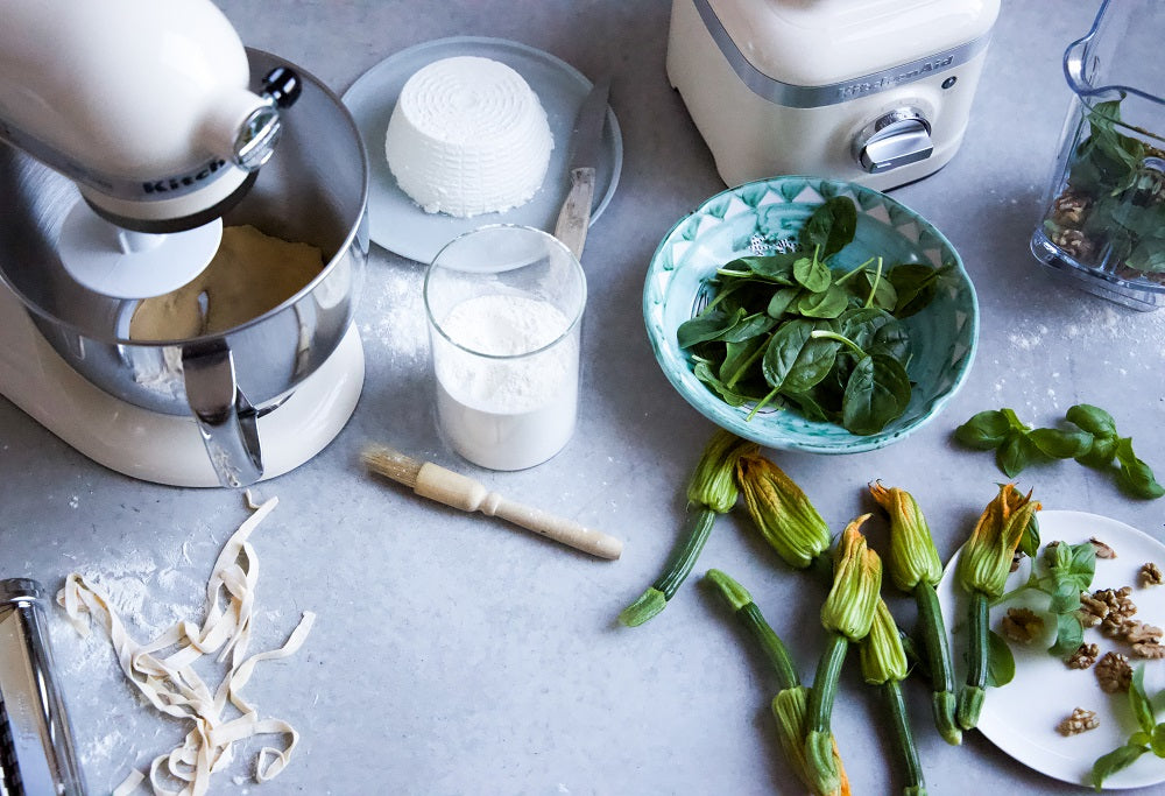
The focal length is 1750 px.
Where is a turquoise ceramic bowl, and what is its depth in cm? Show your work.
Pixel: (764, 231)
Opposite edges: (652, 263), (976, 340)
Size in pixels = √((976 - 652)² + (340 - 263)²) = 333 px
True size ≈ 22.4 cm
Distance from the camera = focal length × true size / size in pixels = 1750 × 22.4 / 333 = 117.7 cm
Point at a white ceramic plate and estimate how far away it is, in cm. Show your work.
Pixel: (442, 227)
Opposite edges: (369, 162), (614, 120)
Size in pixels = √((614 - 369)² + (162 - 120)²) = 249 px
True size ≈ 18.2 cm
Distance from the camera = focal length × true size / size in pixels = 1750 × 18.2 / 249 = 127.9 cm
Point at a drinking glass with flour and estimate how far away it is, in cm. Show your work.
Pixel: (506, 344)
Opposite edges: (503, 225), (508, 467)
Size in pixels = √((508 - 503)² + (467 - 225)²) = 242 px
True size ≈ 15.6 cm
Distance from the camera = focal length × true size / size in pixels = 1750 × 15.6 / 242 = 112.8 cm
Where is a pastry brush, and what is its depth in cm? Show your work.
Pixel: (485, 501)
Opposite edges: (364, 455), (620, 553)
Size in pixels = √((620 - 364)² + (553 - 455)²) = 274 px
True size ≈ 17.6 cm
Distance from the camera = focal length × true size / size in pixels = 1750 × 17.6 / 274 = 112.4 cm
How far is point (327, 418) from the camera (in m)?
1.141
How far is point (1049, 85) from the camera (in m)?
1.347
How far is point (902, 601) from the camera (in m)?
1.109
